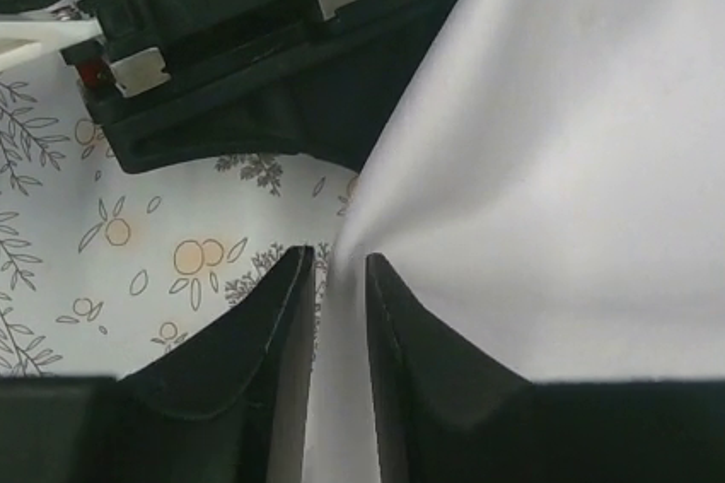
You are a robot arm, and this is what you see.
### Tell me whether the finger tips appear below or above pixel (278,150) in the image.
below

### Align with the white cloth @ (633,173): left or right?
right

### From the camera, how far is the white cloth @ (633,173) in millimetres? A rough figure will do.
203

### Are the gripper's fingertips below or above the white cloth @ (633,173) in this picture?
below

